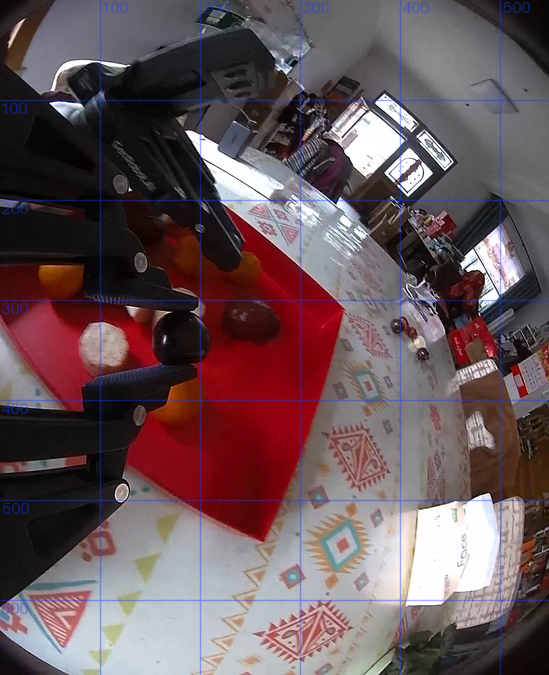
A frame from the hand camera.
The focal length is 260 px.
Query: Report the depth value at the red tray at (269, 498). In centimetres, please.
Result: 12.9
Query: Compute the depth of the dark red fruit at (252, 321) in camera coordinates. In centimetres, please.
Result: 19.8
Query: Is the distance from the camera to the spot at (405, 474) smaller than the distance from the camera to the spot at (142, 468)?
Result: no
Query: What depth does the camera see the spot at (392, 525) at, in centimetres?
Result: 19.2
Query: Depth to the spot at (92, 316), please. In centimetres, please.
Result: 15.0
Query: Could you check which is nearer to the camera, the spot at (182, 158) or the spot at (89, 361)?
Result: spot at (89, 361)
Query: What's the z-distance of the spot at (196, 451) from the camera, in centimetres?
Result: 14.6
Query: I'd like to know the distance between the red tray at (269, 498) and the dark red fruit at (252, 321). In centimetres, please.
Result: 12.6
